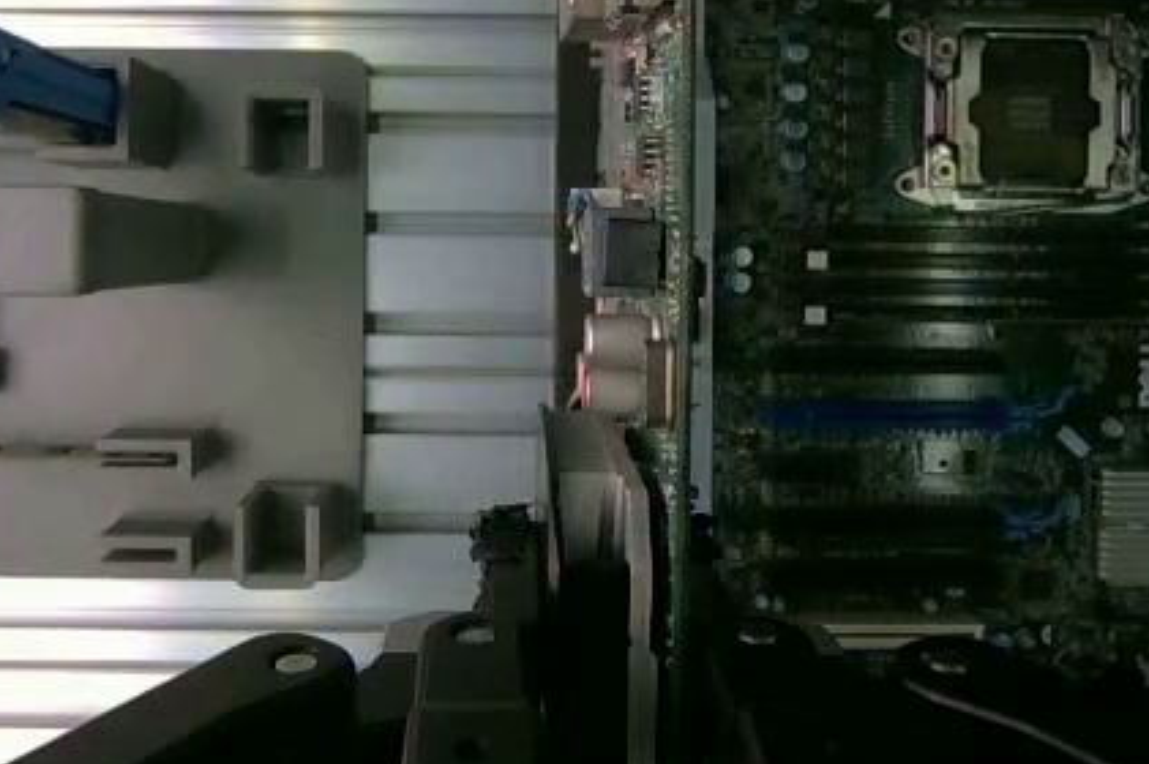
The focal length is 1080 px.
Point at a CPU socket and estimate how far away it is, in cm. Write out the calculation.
Location: (1033, 96)
Edges: (923, 111), (1139, 111)
Size in pixels = 1139 - 923 = 216 px
True size: about 8.4 cm
Depth = focal length * true size / size in pixels = 1080 * 8.4 / 216 = 42.0 cm
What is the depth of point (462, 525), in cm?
42.7
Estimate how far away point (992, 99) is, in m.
0.407
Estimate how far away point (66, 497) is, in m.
0.420
